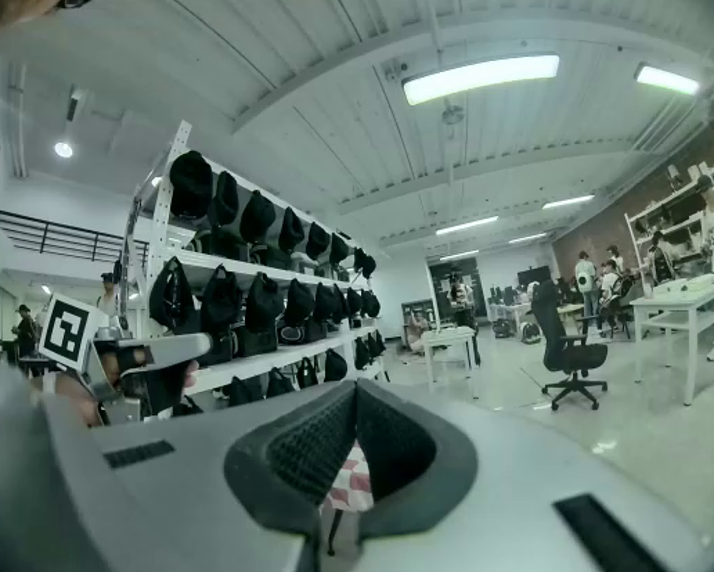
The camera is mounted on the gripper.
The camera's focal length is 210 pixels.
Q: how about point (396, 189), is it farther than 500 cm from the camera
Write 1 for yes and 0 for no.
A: 0
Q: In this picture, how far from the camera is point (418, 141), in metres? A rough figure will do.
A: 1.97 m
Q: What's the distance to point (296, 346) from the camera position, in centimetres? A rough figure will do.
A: 121 cm
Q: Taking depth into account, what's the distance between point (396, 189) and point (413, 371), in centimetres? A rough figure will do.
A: 300 cm
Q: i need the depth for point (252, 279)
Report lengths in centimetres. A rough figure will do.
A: 88 cm
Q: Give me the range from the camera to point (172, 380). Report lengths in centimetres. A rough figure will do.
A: 18 cm
